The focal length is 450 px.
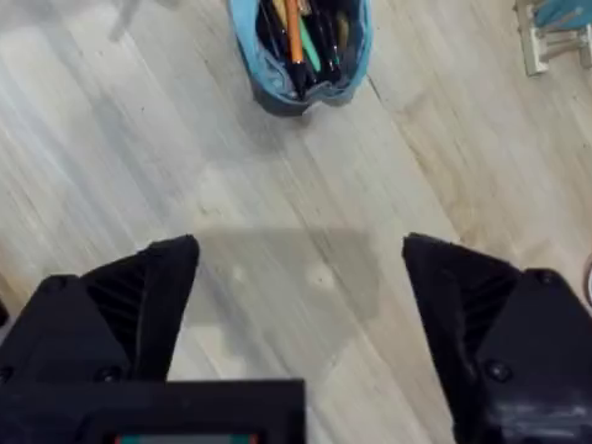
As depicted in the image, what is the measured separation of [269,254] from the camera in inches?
17.55

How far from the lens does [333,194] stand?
0.453 m

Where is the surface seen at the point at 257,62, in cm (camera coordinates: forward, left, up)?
(35.7, 3.1, 12.7)

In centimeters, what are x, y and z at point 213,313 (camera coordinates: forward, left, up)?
(44.0, 8.0, -8.9)

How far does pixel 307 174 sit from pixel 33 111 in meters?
0.258

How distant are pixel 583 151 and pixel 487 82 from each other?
0.135m

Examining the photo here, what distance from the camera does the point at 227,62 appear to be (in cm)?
43.2

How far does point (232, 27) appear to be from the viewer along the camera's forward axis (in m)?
0.431

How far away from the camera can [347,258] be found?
0.457 m

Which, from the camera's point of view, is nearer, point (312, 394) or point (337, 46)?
point (337, 46)

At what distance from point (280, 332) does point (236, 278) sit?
0.231ft

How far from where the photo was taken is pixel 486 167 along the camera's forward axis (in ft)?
1.560

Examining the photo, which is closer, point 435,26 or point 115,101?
point 115,101

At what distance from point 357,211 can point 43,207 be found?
296 mm

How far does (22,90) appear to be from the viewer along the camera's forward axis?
407 mm

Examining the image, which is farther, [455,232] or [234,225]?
[455,232]

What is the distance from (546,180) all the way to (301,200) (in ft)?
0.885

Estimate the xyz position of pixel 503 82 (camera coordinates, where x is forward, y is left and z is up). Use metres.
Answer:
(0.475, -0.220, 0.149)

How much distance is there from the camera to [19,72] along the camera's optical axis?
0.406m

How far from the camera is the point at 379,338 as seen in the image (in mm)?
466

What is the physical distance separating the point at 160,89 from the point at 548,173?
16.20 inches
